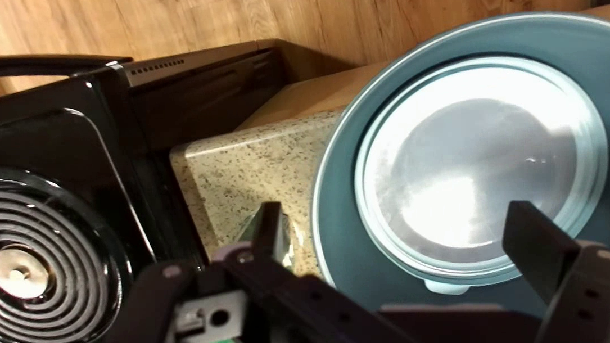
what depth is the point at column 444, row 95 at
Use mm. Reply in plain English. The point at column 444, row 95 appears at a camera distance of 347 mm.
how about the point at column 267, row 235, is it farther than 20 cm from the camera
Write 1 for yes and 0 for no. 0
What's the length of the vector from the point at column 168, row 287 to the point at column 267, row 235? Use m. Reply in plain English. Measured point to point, the point at column 168, row 287 and the point at column 267, row 235 are 0.037 m apart.
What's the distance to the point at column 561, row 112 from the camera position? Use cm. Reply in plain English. The distance from the camera to the point at column 561, row 112 is 34.7 cm.
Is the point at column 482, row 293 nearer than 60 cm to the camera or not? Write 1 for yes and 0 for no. 1
